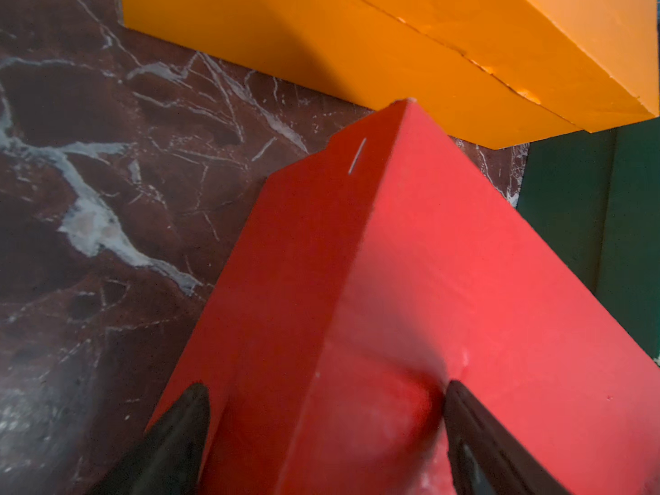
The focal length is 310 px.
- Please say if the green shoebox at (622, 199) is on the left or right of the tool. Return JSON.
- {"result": "right"}
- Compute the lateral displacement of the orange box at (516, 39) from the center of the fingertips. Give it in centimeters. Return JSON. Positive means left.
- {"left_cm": -9.1}
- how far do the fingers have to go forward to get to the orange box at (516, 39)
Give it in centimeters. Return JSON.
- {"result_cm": 10.3}
